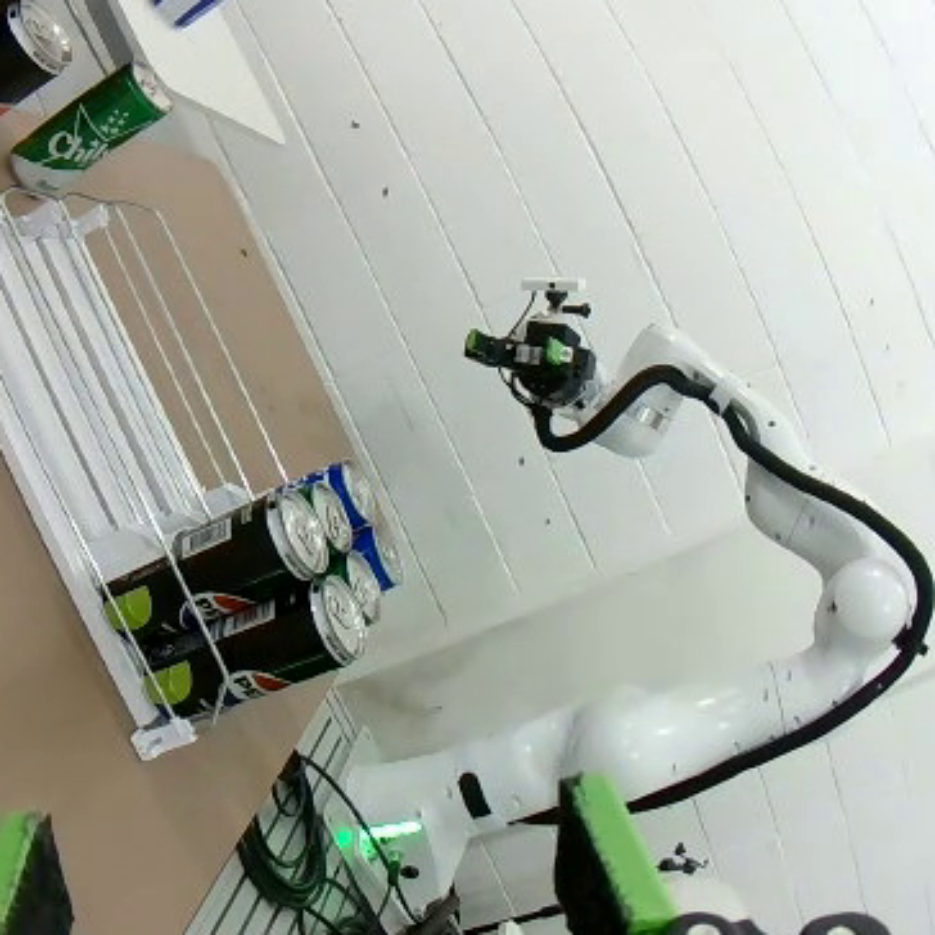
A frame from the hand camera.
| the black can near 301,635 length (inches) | 5.6 |
